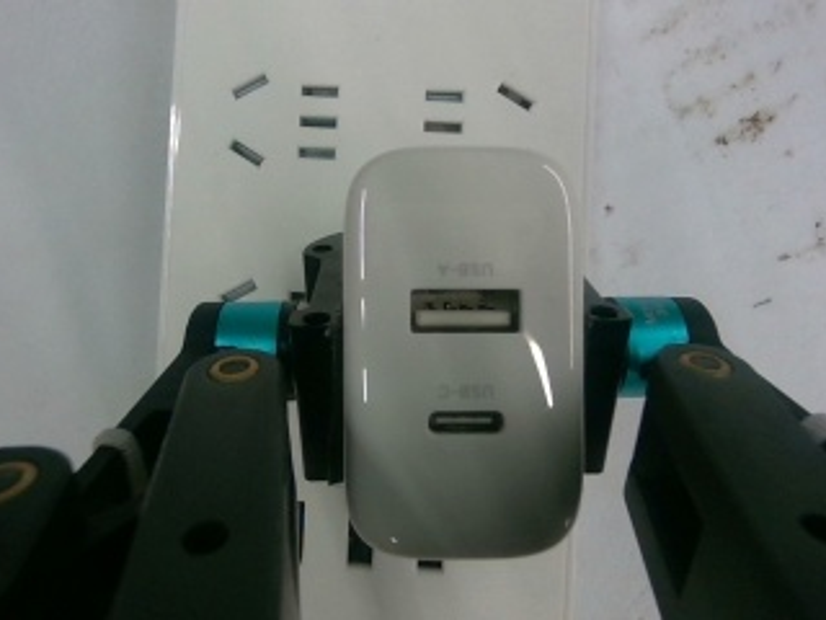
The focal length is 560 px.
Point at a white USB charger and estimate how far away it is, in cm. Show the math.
Position in the image: (458, 350)
Endpoints: (464, 148), (464, 556)
Span in the image = 556 - 148 = 408 px
Actual span: about 5.9 cm
Depth = focal length * actual span / span in the image = 560 * 5.9 / 408 = 8.1 cm
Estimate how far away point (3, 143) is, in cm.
14.5
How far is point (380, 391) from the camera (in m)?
0.08
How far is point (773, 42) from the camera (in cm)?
14.1
